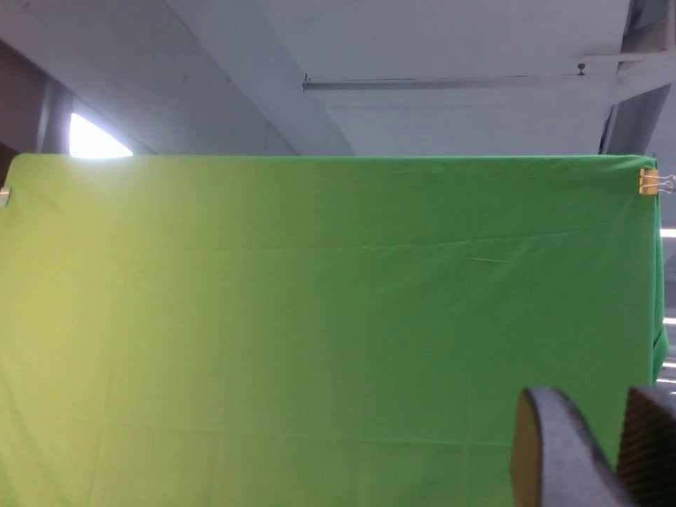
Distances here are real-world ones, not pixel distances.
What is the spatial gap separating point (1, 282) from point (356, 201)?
23.46 inches

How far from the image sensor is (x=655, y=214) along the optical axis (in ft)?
2.420

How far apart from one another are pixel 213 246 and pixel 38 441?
1.263 feet

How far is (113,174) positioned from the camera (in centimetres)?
101.7

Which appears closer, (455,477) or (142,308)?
(455,477)

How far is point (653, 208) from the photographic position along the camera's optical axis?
740 millimetres

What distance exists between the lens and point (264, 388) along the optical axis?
842 millimetres

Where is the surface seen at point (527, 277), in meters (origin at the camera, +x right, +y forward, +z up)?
(0.230, 0.765, -0.029)

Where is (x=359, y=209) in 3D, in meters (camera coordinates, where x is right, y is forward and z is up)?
(0.029, 0.860, 0.059)

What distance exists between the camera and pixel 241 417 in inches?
33.21

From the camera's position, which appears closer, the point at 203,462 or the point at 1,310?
the point at 203,462

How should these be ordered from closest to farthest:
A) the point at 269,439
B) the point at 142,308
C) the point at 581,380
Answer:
the point at 581,380, the point at 269,439, the point at 142,308

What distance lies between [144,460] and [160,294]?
23.0cm

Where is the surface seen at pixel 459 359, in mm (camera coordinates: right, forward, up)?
(147, 764, -128)

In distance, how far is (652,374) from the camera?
2.274 feet

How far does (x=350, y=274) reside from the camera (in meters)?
0.841

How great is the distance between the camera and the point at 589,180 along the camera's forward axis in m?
0.773

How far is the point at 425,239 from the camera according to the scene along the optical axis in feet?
2.688

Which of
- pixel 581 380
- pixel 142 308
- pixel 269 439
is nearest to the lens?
pixel 581 380

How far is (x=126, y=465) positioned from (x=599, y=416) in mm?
621

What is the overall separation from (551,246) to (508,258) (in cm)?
5.3

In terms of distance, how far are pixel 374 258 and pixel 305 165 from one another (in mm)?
176

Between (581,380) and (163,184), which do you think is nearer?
(581,380)
